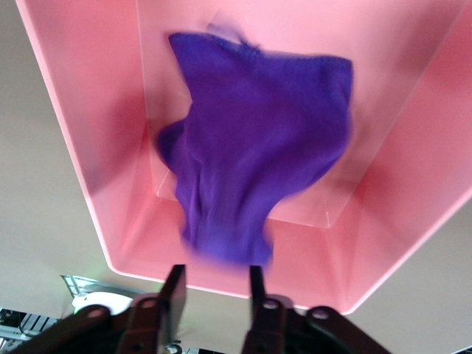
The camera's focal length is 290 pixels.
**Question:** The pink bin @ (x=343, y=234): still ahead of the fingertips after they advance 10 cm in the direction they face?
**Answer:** Yes

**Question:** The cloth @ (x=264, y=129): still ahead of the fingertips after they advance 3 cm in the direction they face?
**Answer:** Yes

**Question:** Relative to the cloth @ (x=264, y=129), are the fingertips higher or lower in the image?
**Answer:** Lower

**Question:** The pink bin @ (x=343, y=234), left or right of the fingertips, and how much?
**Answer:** 12.5 cm right

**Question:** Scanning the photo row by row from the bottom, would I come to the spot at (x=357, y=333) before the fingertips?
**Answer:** Yes

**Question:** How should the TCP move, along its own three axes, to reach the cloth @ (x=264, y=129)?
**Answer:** 3.1 cm right; 9.0 cm up; 6.1 cm forward

